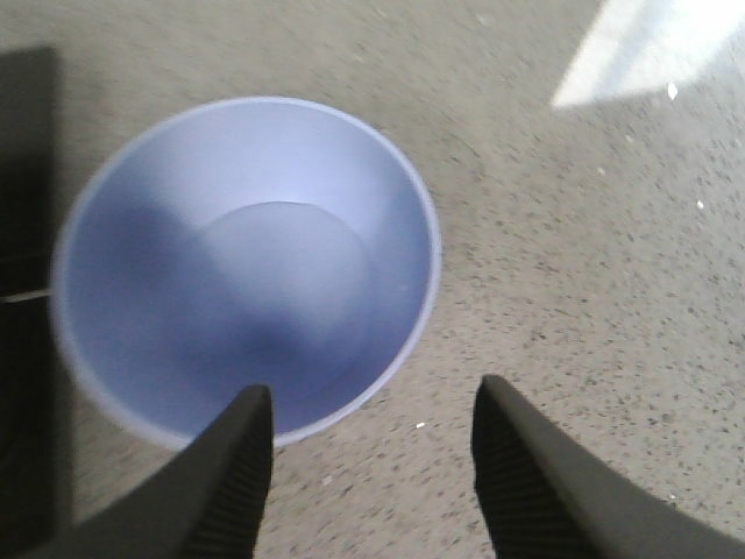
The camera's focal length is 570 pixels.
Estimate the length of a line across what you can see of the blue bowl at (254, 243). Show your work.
True span ≈ 14.9 cm
Edge pixels: (52, 278), (440, 265)
Span in the image = sqrt((440 - 52)^2 + (278 - 265)^2) = 388 px
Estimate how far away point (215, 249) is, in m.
0.30
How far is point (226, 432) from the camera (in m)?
0.09
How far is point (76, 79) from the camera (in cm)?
35.3
